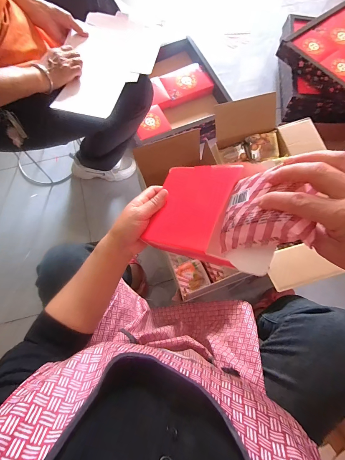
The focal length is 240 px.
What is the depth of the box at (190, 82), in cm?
101.6
